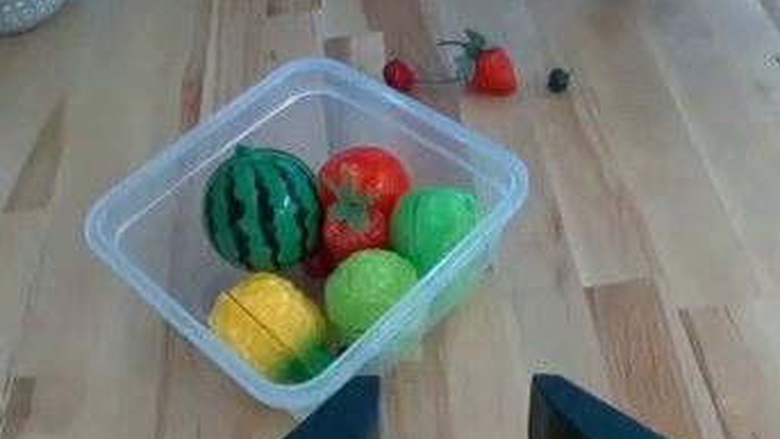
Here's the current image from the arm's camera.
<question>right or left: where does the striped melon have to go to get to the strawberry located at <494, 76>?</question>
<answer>right</answer>
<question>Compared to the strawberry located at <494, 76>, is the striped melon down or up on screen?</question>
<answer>down</answer>
